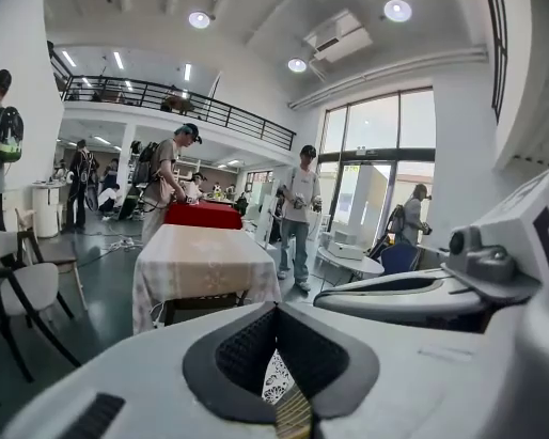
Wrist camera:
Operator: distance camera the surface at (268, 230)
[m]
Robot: about 3.10 m
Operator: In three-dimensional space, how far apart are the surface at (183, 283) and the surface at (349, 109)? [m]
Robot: about 6.02 m
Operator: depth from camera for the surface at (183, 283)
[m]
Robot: about 0.61 m
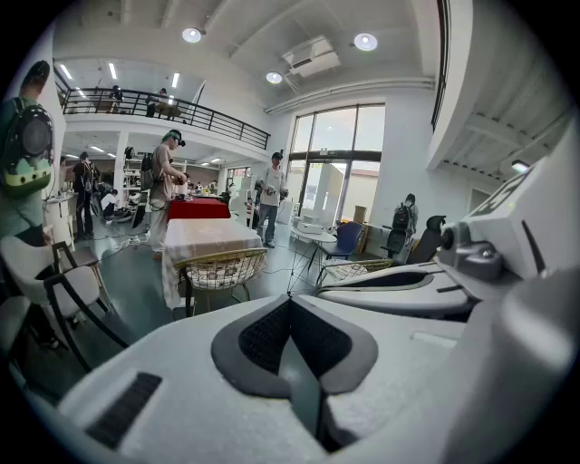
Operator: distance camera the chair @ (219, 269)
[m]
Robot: about 0.82 m
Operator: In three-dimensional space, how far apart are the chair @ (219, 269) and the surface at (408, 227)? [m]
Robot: about 2.65 m
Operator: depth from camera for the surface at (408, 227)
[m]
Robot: about 1.85 m
